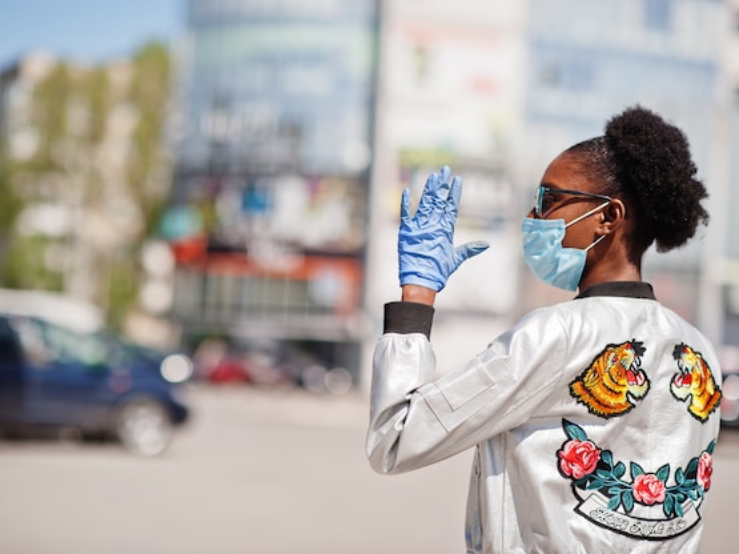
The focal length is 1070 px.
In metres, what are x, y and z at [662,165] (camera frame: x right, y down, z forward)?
(0.60, -0.23, 2.18)

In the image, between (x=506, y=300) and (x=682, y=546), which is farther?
(x=506, y=300)

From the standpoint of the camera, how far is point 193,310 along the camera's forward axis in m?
47.4

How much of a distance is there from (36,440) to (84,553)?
26.4ft

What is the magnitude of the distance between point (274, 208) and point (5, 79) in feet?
113

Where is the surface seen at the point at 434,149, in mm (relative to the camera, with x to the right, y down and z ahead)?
(2600, -5066, 42677)

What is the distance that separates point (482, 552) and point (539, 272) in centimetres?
67

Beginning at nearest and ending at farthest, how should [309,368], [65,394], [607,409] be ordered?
[607,409], [65,394], [309,368]

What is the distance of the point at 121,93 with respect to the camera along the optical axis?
44764 millimetres

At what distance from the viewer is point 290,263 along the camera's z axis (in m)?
45.2

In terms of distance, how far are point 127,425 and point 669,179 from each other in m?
12.5

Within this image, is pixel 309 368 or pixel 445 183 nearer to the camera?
pixel 445 183

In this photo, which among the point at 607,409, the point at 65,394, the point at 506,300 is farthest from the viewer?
the point at 506,300

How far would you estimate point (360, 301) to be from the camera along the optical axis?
146 ft

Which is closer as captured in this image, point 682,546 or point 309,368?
point 682,546

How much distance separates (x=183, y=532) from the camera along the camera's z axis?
812 cm

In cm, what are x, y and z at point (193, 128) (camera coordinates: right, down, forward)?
(-783, -662, 4778)

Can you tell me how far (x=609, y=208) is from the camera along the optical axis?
7.25 ft

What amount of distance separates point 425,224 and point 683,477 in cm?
72

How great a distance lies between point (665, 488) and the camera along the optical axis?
2080 millimetres

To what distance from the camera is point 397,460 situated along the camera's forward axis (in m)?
1.96

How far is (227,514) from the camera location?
911 centimetres

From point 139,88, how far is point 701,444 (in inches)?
1737
